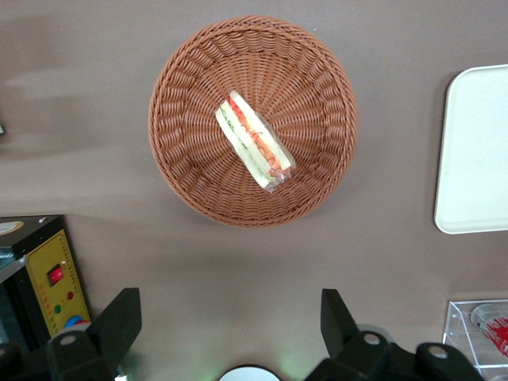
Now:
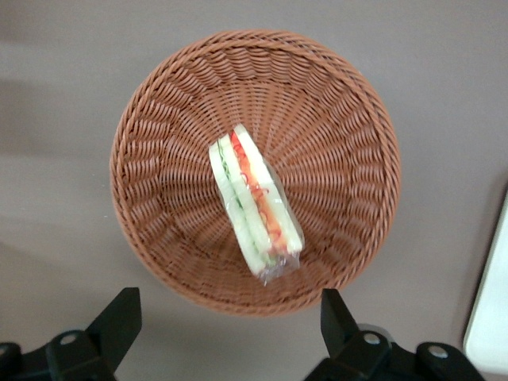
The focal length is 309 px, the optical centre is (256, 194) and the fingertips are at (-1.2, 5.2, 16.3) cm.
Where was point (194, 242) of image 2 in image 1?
[220, 185]
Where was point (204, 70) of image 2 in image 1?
[199, 56]
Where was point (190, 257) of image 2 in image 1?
[219, 195]
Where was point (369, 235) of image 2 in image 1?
[342, 151]
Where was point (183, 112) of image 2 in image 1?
[190, 90]
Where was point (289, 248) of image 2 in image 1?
[282, 166]
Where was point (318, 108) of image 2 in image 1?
[288, 64]
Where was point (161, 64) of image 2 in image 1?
[169, 60]
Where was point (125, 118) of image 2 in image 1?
[152, 105]
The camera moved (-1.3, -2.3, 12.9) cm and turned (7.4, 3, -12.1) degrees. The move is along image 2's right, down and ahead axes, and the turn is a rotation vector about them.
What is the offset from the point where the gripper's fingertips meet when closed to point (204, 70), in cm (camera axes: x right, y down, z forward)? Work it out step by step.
In image 1: (199, 56)
Lens distortion: small
Corrected for the turn = (199, 56) rotated by (-7.4, -3, 12.1) degrees = (210, 90)
Disparity in y = 90 - 70 = 20 px
Pixels from centre = 90 - 194 = -104 px
Depth = (focal length * move down - pixels from centre * move ahead) / disparity = (309 * (-2.3) - (-104) * 12.9) / 20 = (-710.7 - (-1341.6)) / 20 = 630.9 / 20 = 31.5 cm
Right of the camera = (x - centre x) * depth / focal length = (204 - 256) * 31.5 / 309 = -5.3 cm
Down from the camera = (y - centre y) * depth / focal length = (70 - 194) * 31.5 / 309 = -12.6 cm
From the fingertips = (right, down, depth) - fingertips = (-5.3, -12.6, 31.5) - (-1.2, 5.2, 16.3) = (-4.1, -17.8, 15.2) cm
Between the fingers? no
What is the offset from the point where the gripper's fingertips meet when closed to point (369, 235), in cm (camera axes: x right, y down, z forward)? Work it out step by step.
In image 1: (342, 151)
Lens distortion: small
Corrected for the turn = (342, 151) rotated by (-7.4, -3, 12.1) degrees = (327, 208)
Disparity in x = 327 - 369 = -42 px
Pixels from centre = 327 - 256 = 71 px
Depth = (focal length * move right - pixels from centre * move ahead) / disparity = (309 * (-1.3) - 71 * 12.9) / (-42) = (-401.7 - 915.9) / (-42) = -1317.6 / (-42) = 31.4 cm
Right of the camera = (x - centre x) * depth / focal length = (369 - 256) * 31.4 / 309 = 11.5 cm
Down from the camera = (y - centre y) * depth / focal length = (235 - 194) * 31.4 / 309 = 4.2 cm
From the fingertips = (right, down, depth) - fingertips = (11.5, 4.2, 31.4) - (-1.2, 5.2, 16.3) = (12.7, -1.0, 15.1) cm
Between the fingers? no
